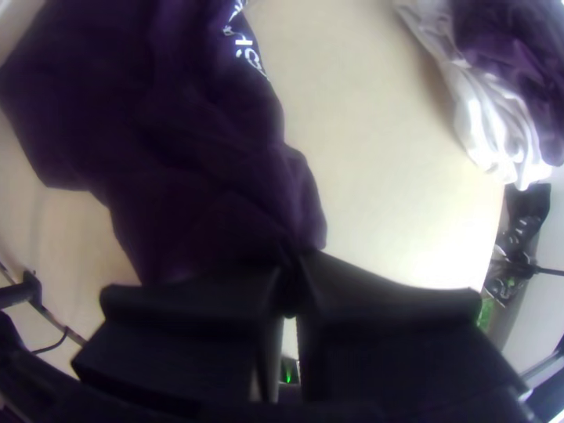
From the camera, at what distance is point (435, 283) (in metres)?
0.29

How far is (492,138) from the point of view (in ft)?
0.79

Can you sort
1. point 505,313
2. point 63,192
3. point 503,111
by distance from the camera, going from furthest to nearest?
point 505,313
point 63,192
point 503,111

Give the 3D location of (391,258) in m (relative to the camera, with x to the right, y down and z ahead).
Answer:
(0.121, 0.056, 0.282)

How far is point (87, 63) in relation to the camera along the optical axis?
24.7 centimetres

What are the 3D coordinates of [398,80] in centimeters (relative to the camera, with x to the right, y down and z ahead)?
(14.5, -16.0, 28.3)

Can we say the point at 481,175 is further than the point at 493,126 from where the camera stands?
Yes

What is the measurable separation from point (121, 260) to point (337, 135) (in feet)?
0.93

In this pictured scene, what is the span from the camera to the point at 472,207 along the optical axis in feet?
0.94

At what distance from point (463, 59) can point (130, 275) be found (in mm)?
461

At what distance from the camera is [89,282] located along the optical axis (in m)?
0.27

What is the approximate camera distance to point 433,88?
285 millimetres

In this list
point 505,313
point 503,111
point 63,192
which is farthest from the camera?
point 505,313

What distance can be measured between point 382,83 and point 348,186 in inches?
5.38

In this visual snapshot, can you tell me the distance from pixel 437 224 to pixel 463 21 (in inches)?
9.49

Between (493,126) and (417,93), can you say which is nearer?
(493,126)

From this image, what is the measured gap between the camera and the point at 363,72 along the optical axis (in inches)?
11.07

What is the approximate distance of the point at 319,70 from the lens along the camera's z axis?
279 millimetres

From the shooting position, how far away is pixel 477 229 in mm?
288

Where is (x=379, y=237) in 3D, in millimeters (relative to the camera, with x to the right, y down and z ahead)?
(106, 31, 282)
